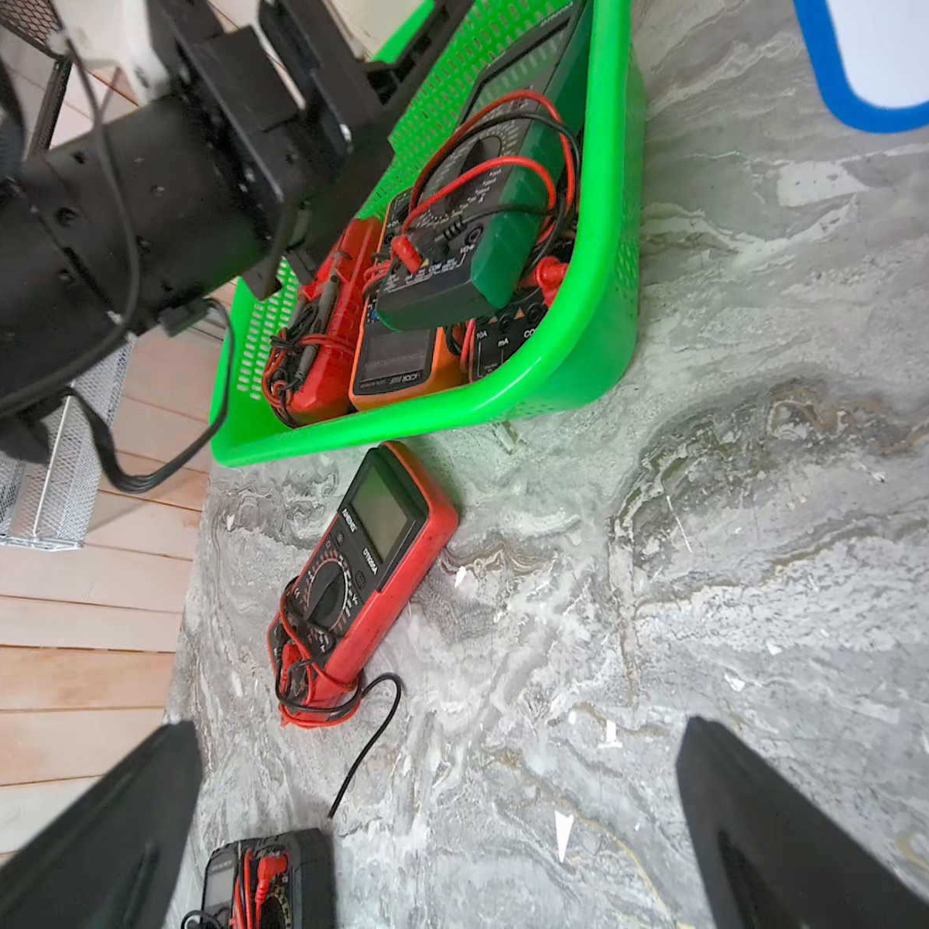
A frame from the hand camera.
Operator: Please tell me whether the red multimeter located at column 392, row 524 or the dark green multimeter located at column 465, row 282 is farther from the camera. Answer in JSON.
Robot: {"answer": "red multimeter"}
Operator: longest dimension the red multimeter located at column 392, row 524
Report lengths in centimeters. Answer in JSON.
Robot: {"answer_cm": 18.9}
